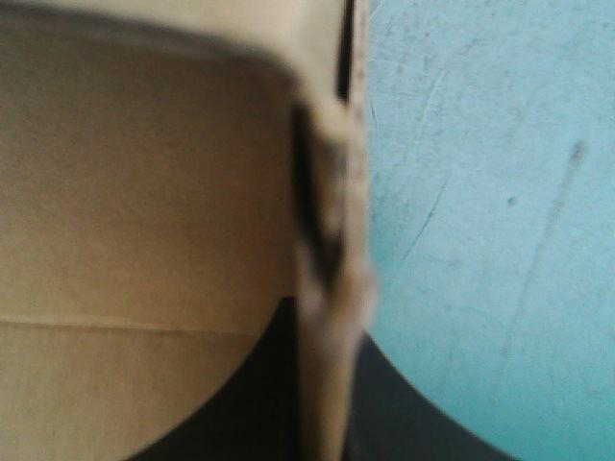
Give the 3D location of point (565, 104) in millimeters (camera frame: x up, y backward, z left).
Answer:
(49, -223, -120)

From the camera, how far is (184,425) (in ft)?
0.220

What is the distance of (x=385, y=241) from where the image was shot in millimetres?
224

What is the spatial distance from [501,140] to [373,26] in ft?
0.263

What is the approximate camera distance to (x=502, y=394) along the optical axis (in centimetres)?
22.6

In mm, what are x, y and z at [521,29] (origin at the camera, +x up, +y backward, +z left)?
(83, -223, -100)

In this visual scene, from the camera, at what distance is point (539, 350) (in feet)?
0.737

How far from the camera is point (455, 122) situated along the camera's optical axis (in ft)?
0.732

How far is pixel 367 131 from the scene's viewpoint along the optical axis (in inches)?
8.79

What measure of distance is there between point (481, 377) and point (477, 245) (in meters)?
0.063

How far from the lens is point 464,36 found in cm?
22.3

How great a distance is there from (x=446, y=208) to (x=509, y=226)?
30 mm

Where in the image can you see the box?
(145, 192)

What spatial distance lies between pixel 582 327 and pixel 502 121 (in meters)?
0.104

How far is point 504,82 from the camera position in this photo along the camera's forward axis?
223 millimetres
